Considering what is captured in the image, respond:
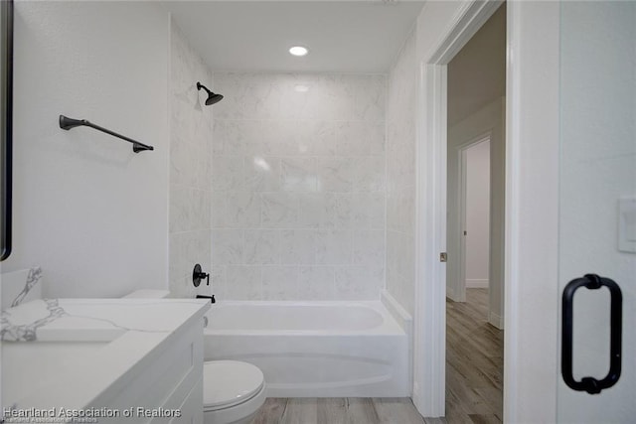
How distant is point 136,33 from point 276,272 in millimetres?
1969

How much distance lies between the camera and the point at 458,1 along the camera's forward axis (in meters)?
1.46

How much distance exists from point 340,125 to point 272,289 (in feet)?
5.11

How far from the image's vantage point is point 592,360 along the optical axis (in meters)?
0.79

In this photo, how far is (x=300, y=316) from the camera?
2764 millimetres

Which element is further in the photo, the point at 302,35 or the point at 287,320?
the point at 287,320

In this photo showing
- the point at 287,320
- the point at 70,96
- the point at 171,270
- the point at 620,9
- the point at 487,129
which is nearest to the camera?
the point at 620,9

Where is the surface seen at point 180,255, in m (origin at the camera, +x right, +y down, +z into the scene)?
(-0.93, 0.30, 2.21)

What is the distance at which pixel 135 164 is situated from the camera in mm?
1671

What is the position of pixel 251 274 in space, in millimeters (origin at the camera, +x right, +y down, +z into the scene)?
(-583, 552, 2873)

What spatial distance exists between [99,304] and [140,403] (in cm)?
47

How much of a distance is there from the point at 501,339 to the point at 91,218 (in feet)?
11.1

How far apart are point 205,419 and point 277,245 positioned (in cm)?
169

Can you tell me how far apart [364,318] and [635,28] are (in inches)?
93.3

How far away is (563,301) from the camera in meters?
0.74

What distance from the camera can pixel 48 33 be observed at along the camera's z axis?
111cm

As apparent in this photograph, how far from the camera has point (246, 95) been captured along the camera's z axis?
286 centimetres

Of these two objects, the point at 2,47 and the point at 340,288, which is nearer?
the point at 2,47

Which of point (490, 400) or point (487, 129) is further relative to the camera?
point (487, 129)

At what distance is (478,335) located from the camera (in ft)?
10.5

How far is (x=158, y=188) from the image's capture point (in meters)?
1.91

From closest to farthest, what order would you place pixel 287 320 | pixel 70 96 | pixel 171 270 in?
pixel 70 96, pixel 171 270, pixel 287 320

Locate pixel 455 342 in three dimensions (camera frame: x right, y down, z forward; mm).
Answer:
(1278, 1208, 3023)
